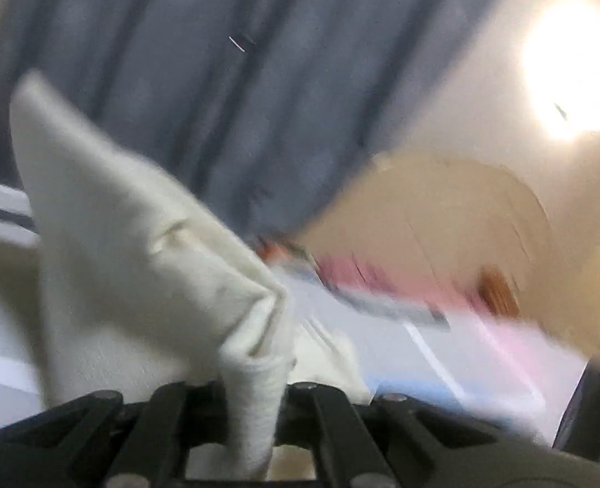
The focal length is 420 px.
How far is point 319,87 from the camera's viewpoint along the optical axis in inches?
46.24

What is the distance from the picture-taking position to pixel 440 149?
4.928 ft

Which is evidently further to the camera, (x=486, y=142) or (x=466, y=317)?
(x=486, y=142)

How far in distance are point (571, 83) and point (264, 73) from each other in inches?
59.09

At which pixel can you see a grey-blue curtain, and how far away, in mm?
[239,29], 1075 mm

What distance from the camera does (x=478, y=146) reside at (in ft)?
5.109

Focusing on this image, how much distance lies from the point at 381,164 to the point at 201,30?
759 mm

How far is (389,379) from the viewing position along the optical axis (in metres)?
0.402

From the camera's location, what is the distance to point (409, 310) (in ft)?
1.934

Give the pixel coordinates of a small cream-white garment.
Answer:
(128,257)

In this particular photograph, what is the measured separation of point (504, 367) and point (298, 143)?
2.868 feet

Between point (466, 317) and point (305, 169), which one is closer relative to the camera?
point (466, 317)

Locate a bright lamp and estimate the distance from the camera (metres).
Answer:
(574, 68), 1.538 metres

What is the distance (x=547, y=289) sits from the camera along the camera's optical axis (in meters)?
2.166

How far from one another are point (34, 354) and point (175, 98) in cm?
103.6

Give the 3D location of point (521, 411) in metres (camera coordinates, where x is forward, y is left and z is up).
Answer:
(0.482, -0.313, -0.222)

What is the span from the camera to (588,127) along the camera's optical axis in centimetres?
172.5

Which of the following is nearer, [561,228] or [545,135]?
[545,135]

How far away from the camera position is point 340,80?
1194 millimetres

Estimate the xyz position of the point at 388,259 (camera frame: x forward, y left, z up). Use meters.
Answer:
(1.647, -0.356, -0.060)
